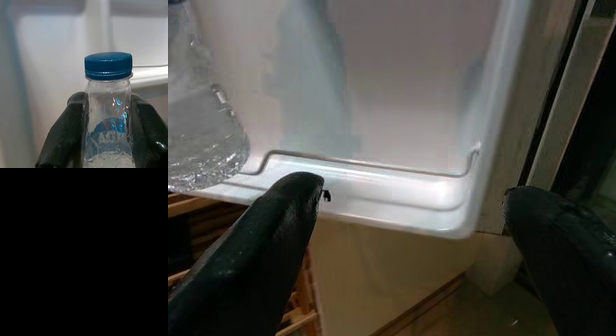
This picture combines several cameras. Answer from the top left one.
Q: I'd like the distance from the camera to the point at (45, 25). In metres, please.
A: The point at (45, 25) has a depth from the camera of 0.167 m.
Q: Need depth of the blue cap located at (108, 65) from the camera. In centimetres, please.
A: The blue cap located at (108, 65) lies at roughly 7.3 cm from the camera.
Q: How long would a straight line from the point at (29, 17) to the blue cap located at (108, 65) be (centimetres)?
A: The real-world distance between the point at (29, 17) and the blue cap located at (108, 65) is approximately 13.1 cm.
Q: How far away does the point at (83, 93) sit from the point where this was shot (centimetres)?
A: The estimated depth of the point at (83, 93) from the camera is 9.6 cm.
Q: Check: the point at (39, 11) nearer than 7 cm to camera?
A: no
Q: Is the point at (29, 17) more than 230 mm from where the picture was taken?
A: no
